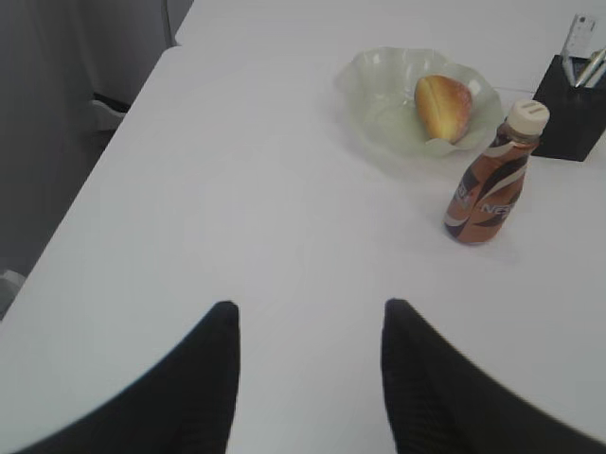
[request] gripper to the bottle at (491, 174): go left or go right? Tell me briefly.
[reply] Going by the photo, right.
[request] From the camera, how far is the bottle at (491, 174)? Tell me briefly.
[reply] Roughly 44.4 centimeters.
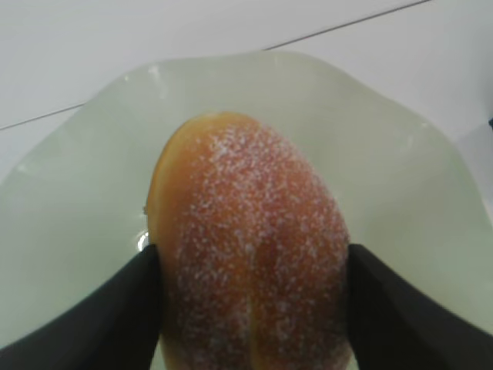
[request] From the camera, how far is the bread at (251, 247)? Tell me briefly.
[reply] Roughly 9.8 centimeters.
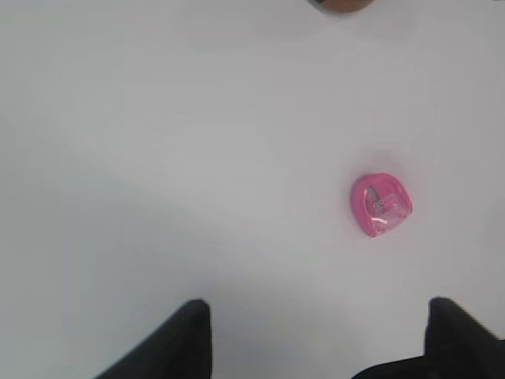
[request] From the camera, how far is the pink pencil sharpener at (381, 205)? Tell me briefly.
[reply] Roughly 31.8 centimeters.
